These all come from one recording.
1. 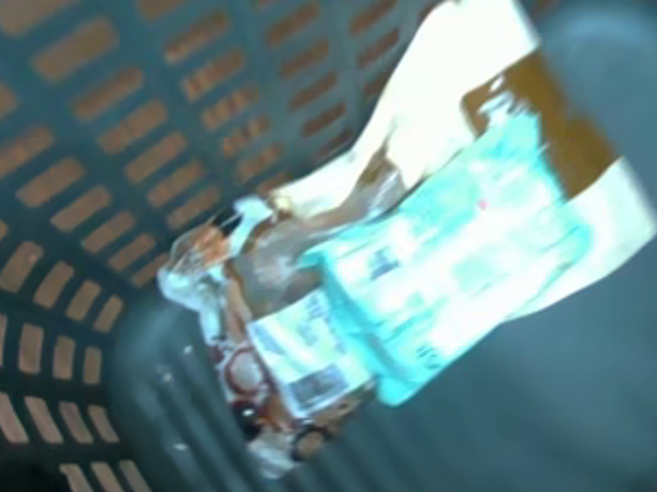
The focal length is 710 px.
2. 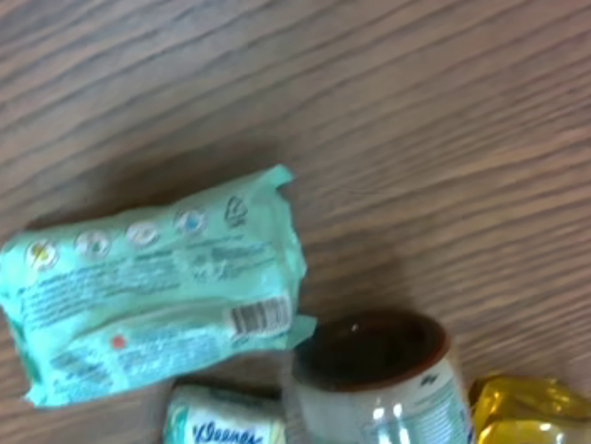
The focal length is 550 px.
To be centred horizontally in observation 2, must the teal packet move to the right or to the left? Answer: right
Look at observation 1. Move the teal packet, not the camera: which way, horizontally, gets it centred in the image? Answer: left
